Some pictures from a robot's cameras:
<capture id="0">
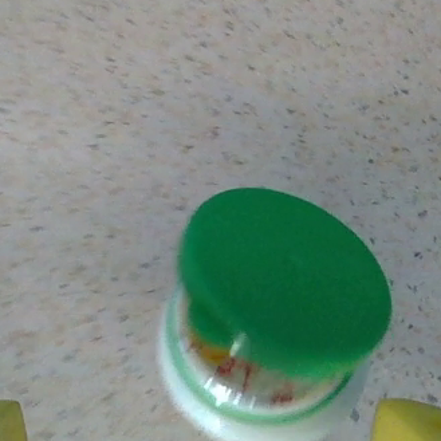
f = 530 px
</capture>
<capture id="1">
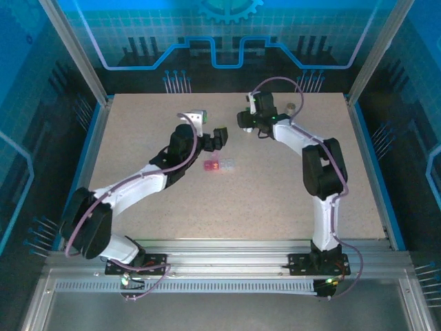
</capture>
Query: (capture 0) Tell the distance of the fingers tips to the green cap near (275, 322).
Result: roughly 2.5cm
